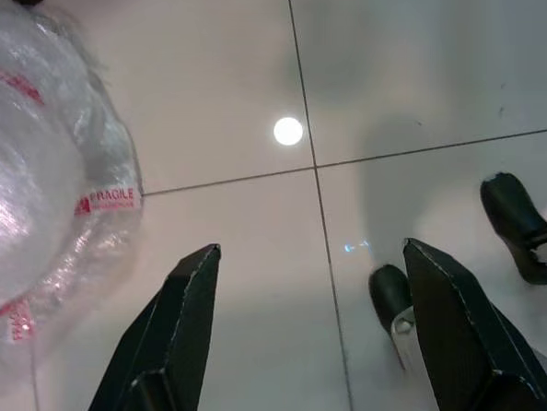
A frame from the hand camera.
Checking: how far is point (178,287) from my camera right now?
Somewhere near 8.4 cm.
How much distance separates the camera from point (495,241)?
Around 60.5 cm.
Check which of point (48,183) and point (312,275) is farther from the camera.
Point (312,275) is the farther one.
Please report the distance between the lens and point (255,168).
Roughly 64.5 cm.
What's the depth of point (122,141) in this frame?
Depth: 65.1 cm.
